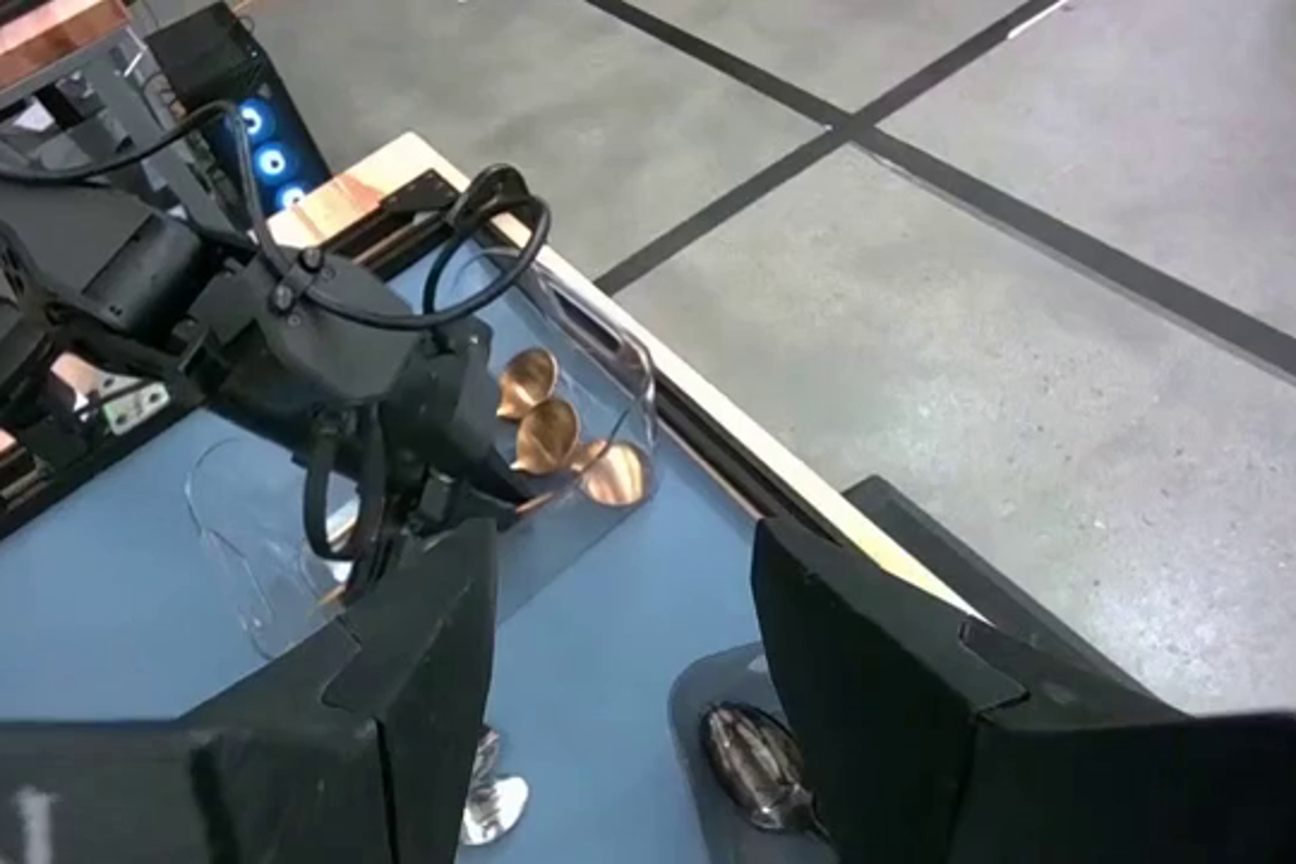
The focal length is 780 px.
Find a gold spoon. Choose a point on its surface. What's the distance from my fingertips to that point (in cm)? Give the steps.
Where the fingertips would meet: pixel (643, 559), depth ≈ 10.9 cm
Gold spoon: pixel (529, 380), depth ≈ 53.3 cm
Forward = object depth − fingertip depth = 53.3 − 10.9 = 42.4 cm
Right of the fingertips ≈ -3.7 cm
Down from the fingertips ≈ -5.0 cm
Straight-line distance = √(forward² + right² + down²) = √(42.4² + (-3.7)² + (-5.0)²) = 42.9 cm
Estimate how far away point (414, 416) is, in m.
0.385
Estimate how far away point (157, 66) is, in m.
1.754
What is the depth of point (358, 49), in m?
2.803
